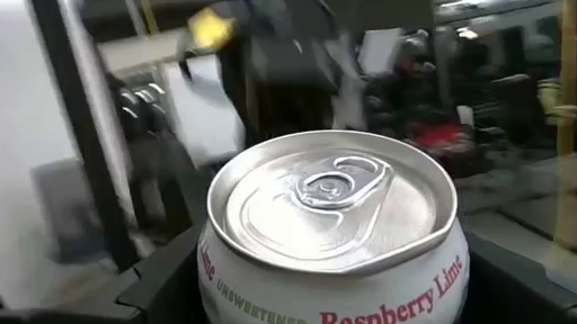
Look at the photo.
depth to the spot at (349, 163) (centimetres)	8.9
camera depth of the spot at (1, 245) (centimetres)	247.7
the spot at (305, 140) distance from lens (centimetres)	9.7
